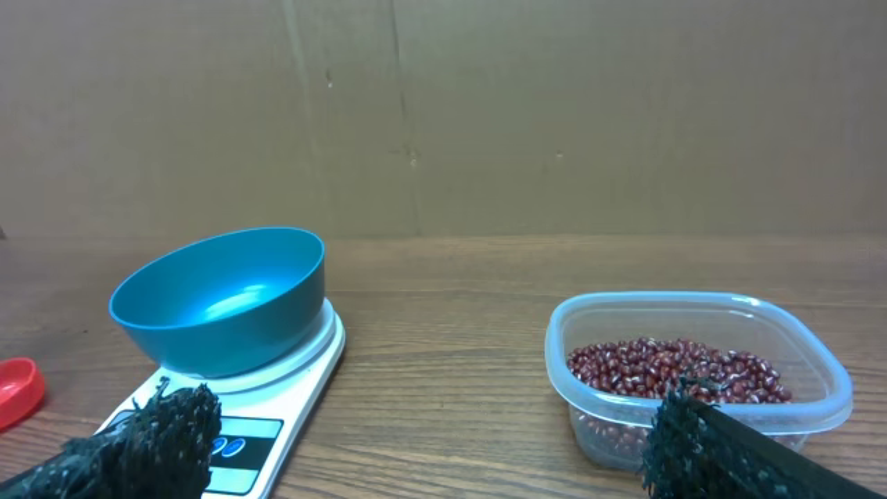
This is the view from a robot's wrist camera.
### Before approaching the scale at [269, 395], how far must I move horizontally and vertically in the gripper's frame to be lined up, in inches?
You'd move 5.2 in to the left and 6.9 in down.

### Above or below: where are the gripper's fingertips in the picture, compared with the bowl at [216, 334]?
In the picture, the gripper's fingertips are below the bowl at [216, 334].

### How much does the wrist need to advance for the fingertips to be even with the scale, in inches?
7.6 in.

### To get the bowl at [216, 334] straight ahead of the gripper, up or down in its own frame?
To aim directly at the bowl at [216, 334], the end effector must shift, in its own frame, down.

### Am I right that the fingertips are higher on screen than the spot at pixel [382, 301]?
No.

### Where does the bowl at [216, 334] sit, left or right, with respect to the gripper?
I'd say left.

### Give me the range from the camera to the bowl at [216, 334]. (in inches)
It's 12.1 in away.

